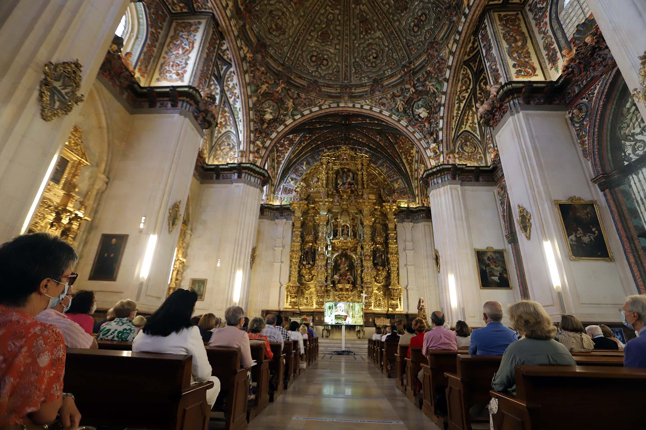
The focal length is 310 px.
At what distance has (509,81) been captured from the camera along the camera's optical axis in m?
8.46

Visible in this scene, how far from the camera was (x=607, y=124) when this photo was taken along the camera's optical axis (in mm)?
7141

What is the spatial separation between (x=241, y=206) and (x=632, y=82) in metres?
11.6

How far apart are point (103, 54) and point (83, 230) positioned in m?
4.36

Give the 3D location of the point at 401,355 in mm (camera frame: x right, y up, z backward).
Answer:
(1565, -2810, -6301)

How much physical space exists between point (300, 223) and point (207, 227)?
692cm

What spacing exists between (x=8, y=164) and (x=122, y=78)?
5.28 metres

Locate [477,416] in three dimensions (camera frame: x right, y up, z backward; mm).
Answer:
(1645, -2151, -3354)

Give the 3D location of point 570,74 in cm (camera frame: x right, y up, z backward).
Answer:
(606, 343, -770)

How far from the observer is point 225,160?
13.8 m

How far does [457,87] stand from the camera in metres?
13.1

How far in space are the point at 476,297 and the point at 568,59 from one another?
7.60m

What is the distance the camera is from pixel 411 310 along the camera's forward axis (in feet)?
55.7

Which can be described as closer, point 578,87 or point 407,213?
point 578,87

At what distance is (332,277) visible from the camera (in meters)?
18.2

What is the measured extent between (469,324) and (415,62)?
37.3 feet

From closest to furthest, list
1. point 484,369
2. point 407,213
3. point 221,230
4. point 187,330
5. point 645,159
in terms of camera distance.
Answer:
1. point 187,330
2. point 484,369
3. point 645,159
4. point 221,230
5. point 407,213

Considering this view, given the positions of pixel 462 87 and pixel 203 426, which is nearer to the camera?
pixel 203 426

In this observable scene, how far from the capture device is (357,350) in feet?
48.9

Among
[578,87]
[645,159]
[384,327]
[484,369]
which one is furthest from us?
[384,327]

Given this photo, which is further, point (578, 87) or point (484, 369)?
point (578, 87)

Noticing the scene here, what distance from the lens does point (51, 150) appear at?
4.41 m

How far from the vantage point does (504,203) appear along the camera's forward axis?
12.0m
